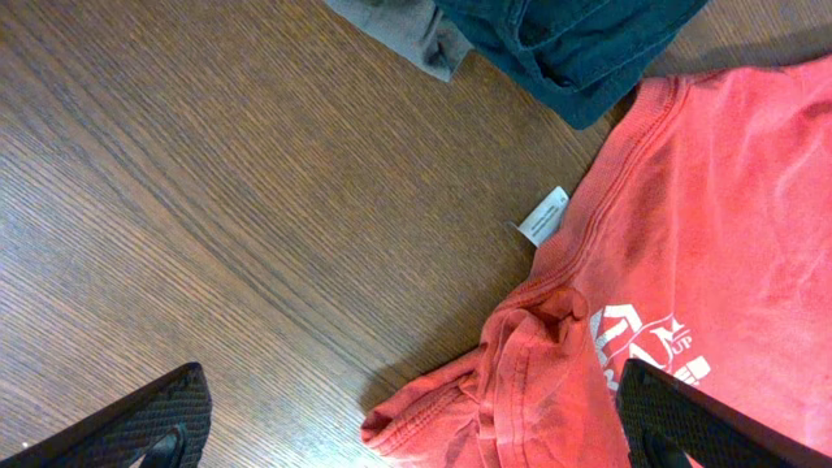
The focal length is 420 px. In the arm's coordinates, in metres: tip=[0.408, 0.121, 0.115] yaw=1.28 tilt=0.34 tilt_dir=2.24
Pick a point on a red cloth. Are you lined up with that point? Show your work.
Red cloth: pixel (680, 281)
Going straight down, the gripper lands at: (367, 257)
Offset right in the picture ≈ 0.190 m
Offset up in the picture ≈ -0.021 m
Picture right, in the arm's axes = (cos(yaw), sin(yaw)) = (cos(1.28), sin(1.28)) = (0.287, 0.958)
Picture up, in the arm's axes = (-sin(yaw), cos(yaw)) = (-0.958, 0.287)
Move = offset right × picture right + offset up × picture up = 0.190 × (0.287, 0.958) + (-0.021) × (-0.958, 0.287) = (0.075, 0.176) m
Target = tip + move = (0.408, 0.121) + (0.075, 0.176) = (0.483, 0.297) m
Length of the move = √(0.075² + 0.176²) = 0.191 m
Lined up (within 0.02 m)? 0.191 ≥ 0.02, so no
